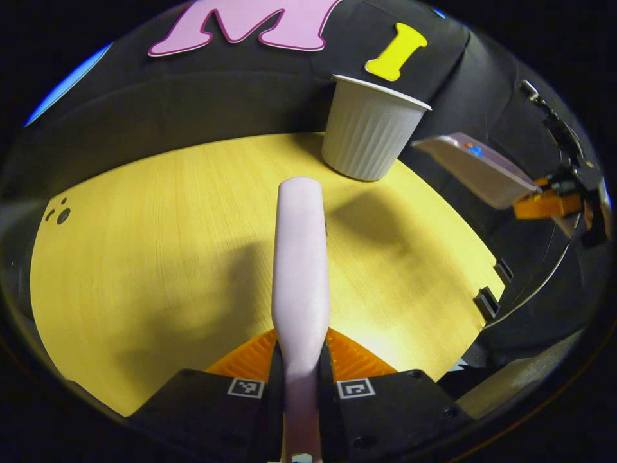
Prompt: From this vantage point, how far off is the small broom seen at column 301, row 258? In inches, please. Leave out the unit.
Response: 4.9

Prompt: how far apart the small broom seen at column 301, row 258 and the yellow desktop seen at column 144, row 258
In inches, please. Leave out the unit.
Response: 9.7

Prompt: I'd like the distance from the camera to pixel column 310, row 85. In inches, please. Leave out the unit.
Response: 14.2

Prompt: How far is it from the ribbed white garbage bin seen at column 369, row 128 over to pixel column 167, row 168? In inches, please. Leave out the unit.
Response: 16.3

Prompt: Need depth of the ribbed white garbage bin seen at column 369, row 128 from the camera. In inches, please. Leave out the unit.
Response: 12.5

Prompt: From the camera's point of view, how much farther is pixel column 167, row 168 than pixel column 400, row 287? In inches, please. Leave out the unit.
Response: 2.8

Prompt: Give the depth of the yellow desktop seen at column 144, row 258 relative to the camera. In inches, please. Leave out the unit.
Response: 8.7

